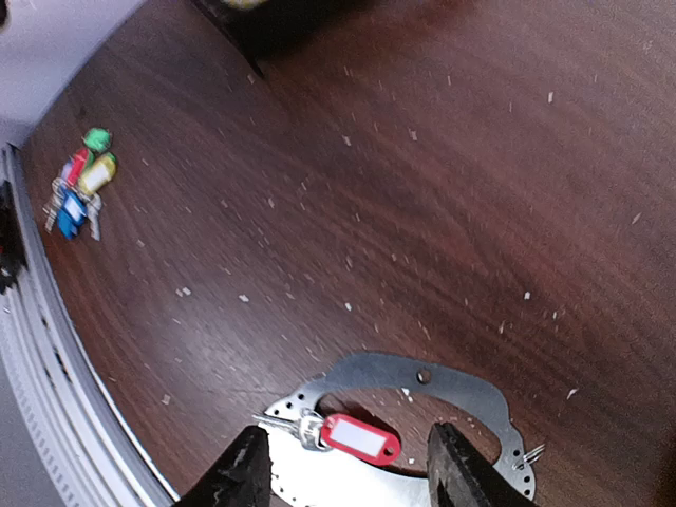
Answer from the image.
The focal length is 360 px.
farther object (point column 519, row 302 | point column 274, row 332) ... Point column 274, row 332.
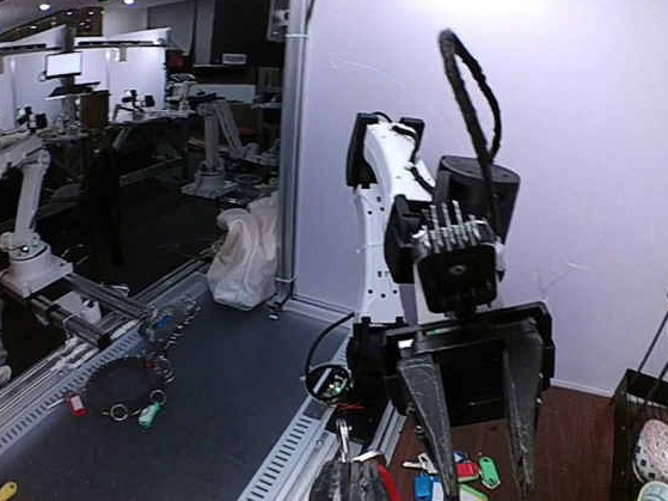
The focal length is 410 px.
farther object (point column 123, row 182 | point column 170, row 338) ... Point column 123, row 182.
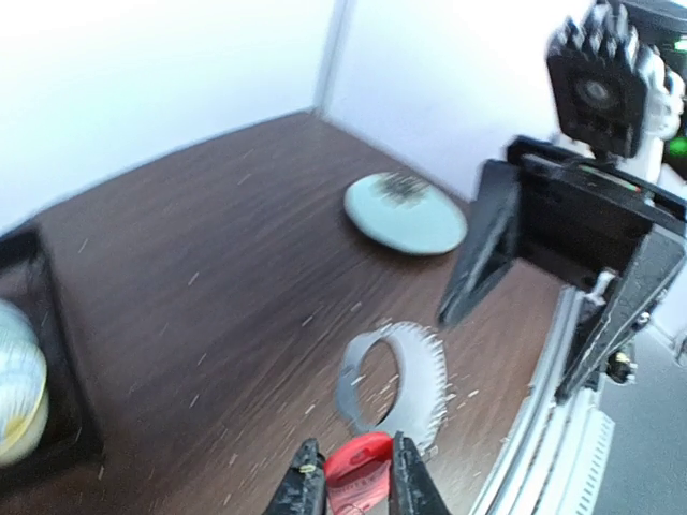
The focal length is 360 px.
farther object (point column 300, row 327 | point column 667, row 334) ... Point column 667, row 334.
